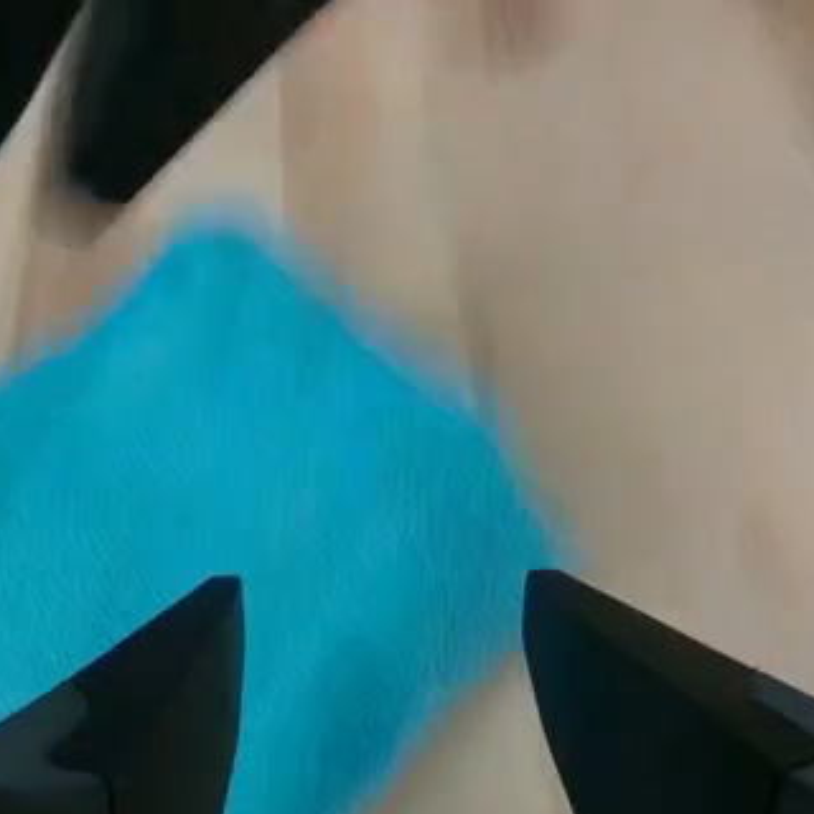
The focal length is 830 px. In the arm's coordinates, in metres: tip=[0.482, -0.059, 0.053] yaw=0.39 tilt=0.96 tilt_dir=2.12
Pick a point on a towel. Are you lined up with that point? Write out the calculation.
Towel: pixel (118, 512)
Where the gripper would land if lowered straight down: (419, 725)
Offset right in the picture ≈ -0.064 m
Offset up in the picture ≈ 0.050 m
Picture right, in the arm's axes = (cos(yaw), sin(yaw)) = (cos(0.39), sin(0.39)) = (0.925, 0.380)
Picture up, in the arm's axes = (-sin(yaw), cos(yaw)) = (-0.380, 0.925)
Move = offset right · picture right + offset up · picture up = -0.064 · (0.925, 0.380) + 0.050 · (-0.380, 0.925) = (-0.078, 0.022) m
Target = tip + move = (0.482, -0.059) + (-0.078, 0.022) = (0.404, -0.037) m
Distance to move = √((-0.078)² + 0.022²) = 0.081 m
Lined up (within 0.02 m)? 0.081 ≥ 0.02, so no
